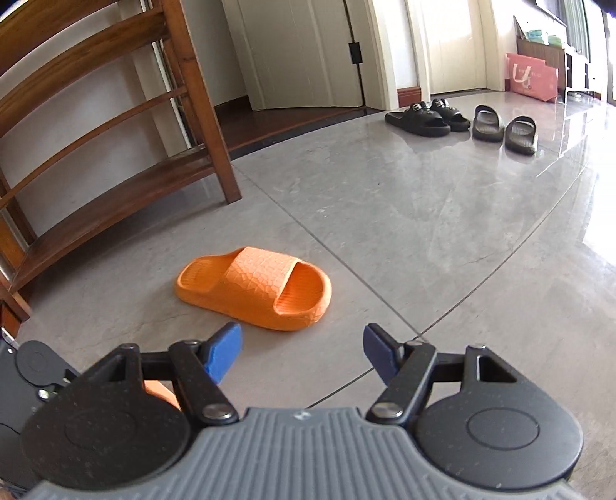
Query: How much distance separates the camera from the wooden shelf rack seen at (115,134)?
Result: Around 62.9 centimeters.
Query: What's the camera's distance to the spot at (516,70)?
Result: Around 113.8 centimeters.
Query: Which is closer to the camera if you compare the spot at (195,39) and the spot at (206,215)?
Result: The spot at (206,215).
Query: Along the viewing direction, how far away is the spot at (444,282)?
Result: Around 33.7 centimeters.
